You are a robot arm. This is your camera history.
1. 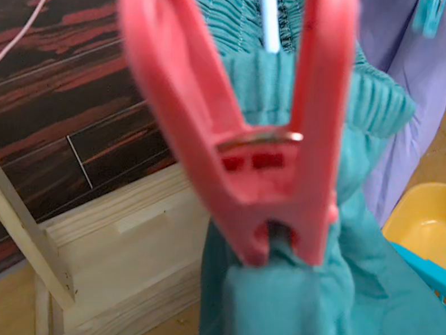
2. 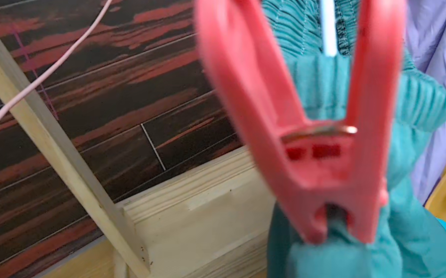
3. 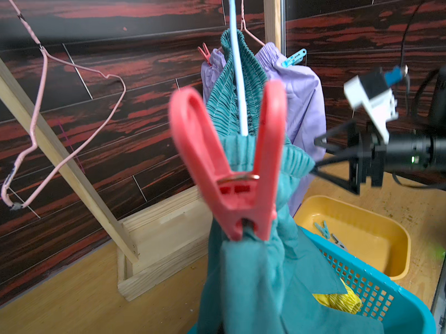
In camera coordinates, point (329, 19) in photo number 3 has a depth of sixty-one centimetres.
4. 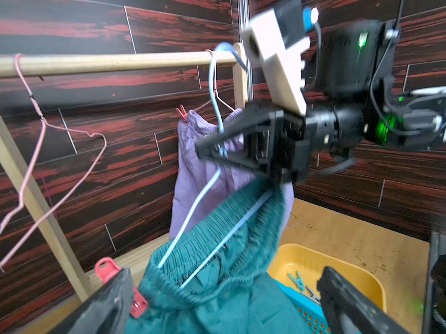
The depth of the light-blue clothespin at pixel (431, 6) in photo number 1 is thirty-three centimetres.
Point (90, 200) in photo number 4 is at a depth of fifty-six centimetres.
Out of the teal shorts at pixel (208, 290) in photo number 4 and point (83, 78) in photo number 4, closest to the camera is the teal shorts at pixel (208, 290) in photo number 4.
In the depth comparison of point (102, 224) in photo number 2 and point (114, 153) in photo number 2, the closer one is point (102, 224) in photo number 2.
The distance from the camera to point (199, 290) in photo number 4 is twenty centimetres.
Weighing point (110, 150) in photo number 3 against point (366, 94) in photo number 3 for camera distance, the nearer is point (366, 94) in photo number 3.
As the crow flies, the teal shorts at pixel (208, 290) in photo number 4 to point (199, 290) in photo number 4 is one centimetre.
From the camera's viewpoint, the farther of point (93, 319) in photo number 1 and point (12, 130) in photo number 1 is point (12, 130) in photo number 1.
